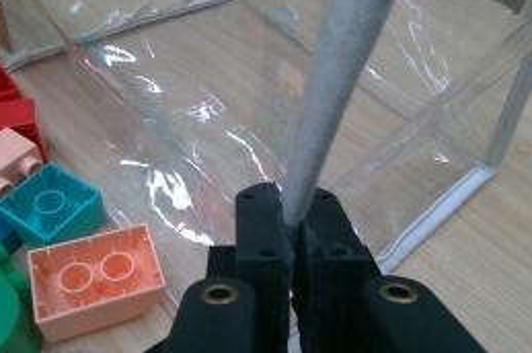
the peach brick how wide -> Maybe 47 millimetres.
